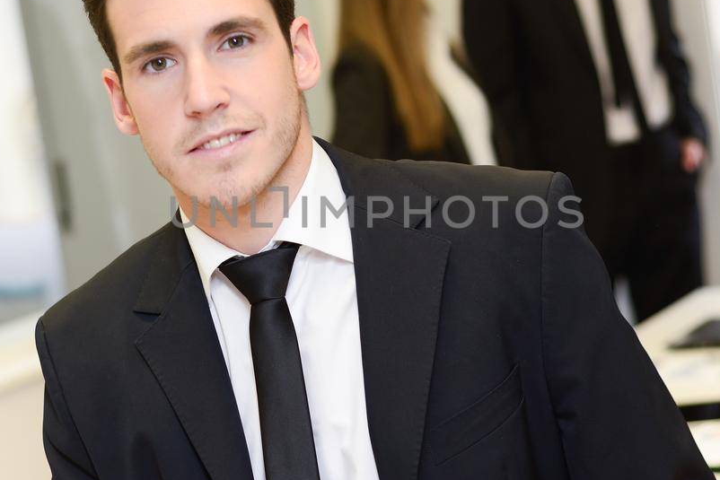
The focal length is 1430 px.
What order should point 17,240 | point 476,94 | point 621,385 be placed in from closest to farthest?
1. point 621,385
2. point 17,240
3. point 476,94

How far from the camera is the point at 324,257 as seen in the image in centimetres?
141

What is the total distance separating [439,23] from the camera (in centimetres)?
466

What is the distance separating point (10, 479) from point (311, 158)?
1.25m

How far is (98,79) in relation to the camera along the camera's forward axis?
3211mm

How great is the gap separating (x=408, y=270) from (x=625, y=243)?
283 centimetres

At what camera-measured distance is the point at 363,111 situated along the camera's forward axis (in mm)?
3521

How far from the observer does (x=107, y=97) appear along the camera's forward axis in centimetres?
325

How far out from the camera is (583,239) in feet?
4.33

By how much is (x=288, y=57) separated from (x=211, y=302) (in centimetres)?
26

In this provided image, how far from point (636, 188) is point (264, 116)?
2.86 meters

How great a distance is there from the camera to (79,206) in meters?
3.16

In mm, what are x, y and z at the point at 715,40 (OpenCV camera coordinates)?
(1144, -640, 4570)

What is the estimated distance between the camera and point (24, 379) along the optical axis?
8.18 ft

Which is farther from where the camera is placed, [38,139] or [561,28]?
[561,28]

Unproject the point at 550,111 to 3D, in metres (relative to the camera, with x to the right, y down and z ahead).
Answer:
(0.54, -0.36, 4.04)

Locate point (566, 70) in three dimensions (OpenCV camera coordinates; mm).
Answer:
(581, -477, 4000)

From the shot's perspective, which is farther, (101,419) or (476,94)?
(476,94)

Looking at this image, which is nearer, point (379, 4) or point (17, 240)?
point (17, 240)

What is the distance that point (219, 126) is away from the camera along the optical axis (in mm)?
1315

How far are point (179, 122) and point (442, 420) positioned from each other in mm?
367

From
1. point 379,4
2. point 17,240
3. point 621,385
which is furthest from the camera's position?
point 379,4

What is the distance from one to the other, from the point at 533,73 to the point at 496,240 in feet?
9.14
